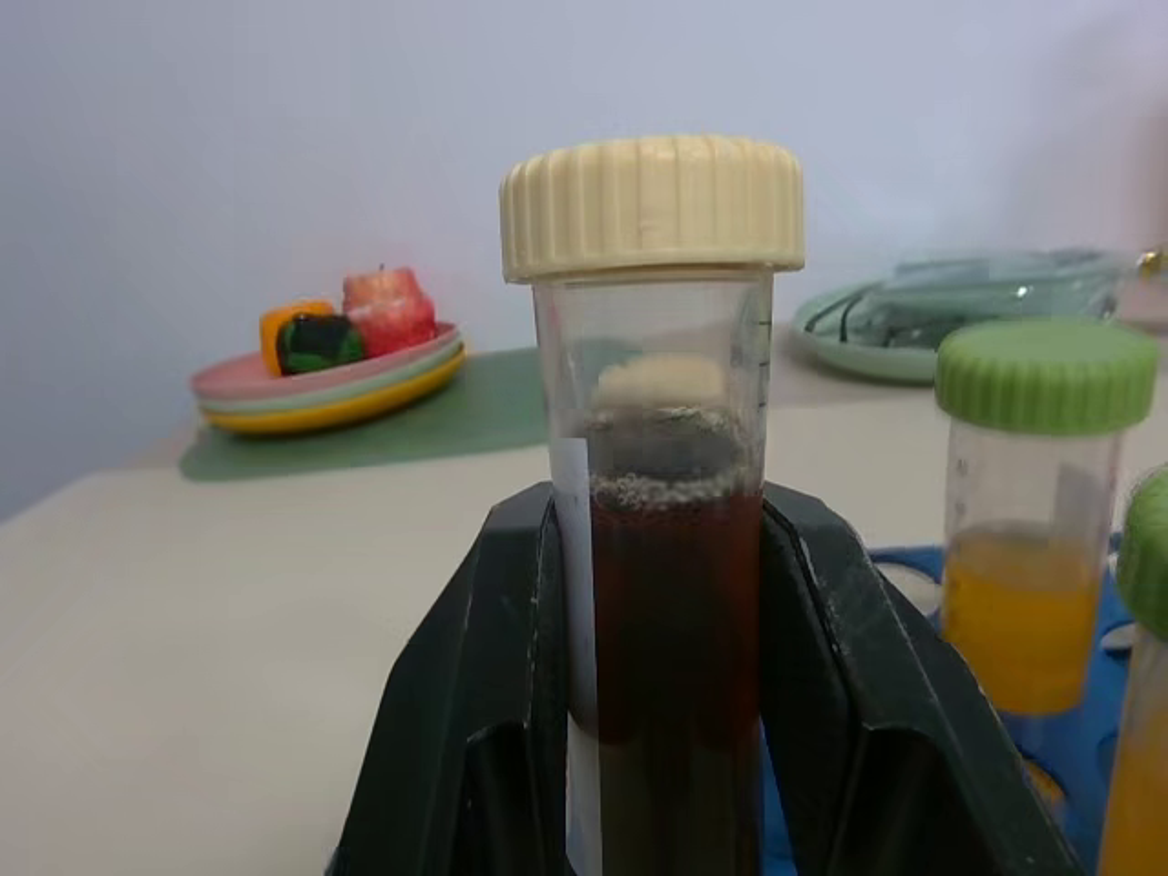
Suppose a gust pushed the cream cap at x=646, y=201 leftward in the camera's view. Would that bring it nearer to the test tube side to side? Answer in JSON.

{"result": "no"}

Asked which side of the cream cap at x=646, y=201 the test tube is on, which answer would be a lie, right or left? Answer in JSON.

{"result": "left"}

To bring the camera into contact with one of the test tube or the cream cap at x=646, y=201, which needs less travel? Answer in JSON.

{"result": "the cream cap"}

